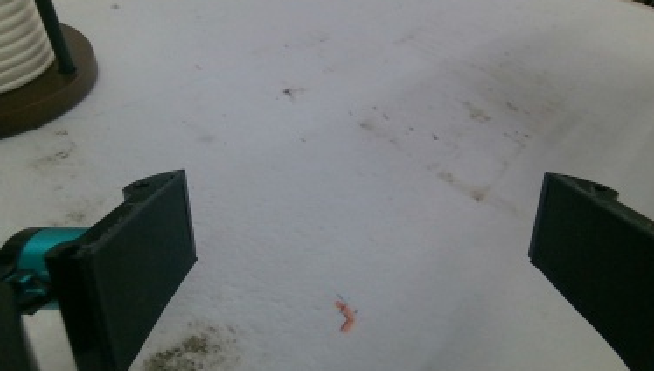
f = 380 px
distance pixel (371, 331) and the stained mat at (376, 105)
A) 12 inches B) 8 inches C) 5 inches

C)

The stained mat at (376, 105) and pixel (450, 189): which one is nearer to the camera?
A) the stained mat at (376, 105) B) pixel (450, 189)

B)

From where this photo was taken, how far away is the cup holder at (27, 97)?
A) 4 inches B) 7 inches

B)

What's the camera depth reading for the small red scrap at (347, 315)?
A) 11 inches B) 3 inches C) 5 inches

C)

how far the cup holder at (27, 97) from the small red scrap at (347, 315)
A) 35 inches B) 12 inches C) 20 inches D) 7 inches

D)

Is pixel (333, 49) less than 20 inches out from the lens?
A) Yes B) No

A)

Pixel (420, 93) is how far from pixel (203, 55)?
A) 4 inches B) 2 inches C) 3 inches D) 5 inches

D)

